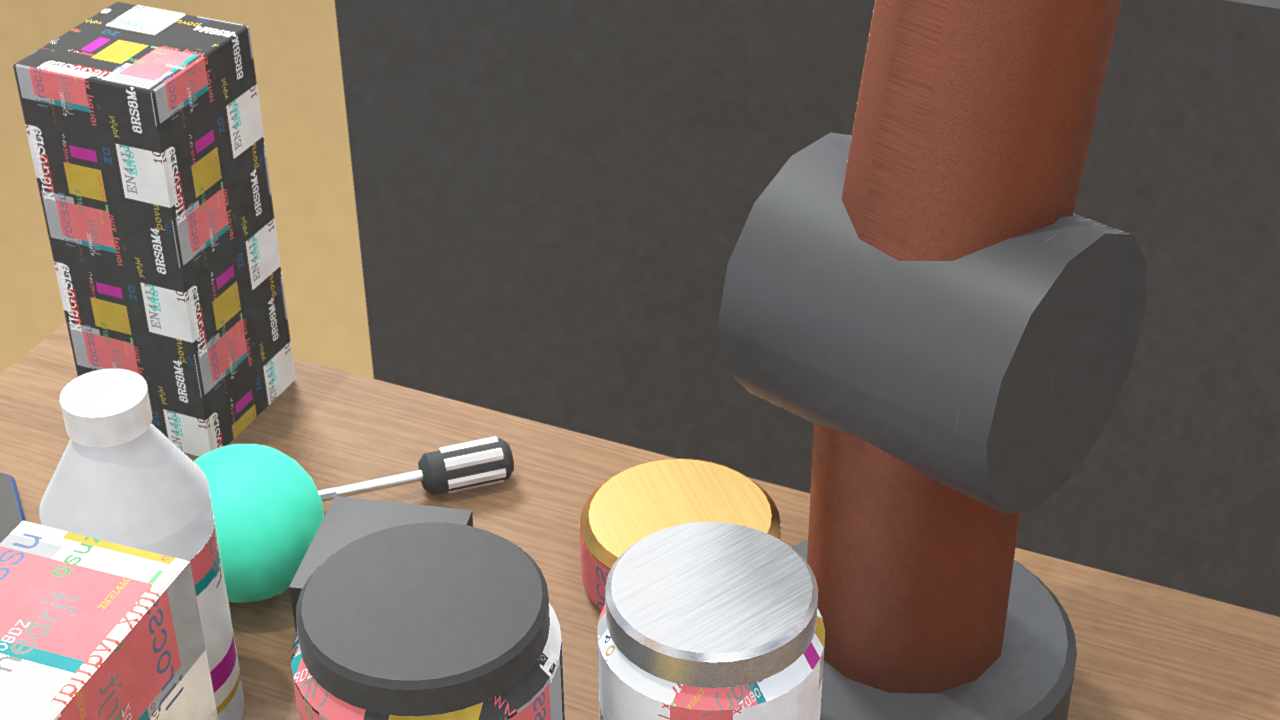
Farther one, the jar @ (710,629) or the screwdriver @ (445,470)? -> The screwdriver.
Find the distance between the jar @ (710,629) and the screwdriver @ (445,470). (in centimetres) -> ~27.4 cm.
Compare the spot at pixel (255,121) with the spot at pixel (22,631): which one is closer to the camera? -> The spot at pixel (22,631).
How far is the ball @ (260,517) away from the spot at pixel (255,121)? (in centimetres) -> ~19.7 cm.
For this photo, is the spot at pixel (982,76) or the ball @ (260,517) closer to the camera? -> The spot at pixel (982,76).
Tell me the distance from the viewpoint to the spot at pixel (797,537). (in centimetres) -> ~84.9 cm.
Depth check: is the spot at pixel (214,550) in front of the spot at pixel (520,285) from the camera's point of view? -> Yep.
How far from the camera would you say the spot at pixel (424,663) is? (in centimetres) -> ~59.0 cm.
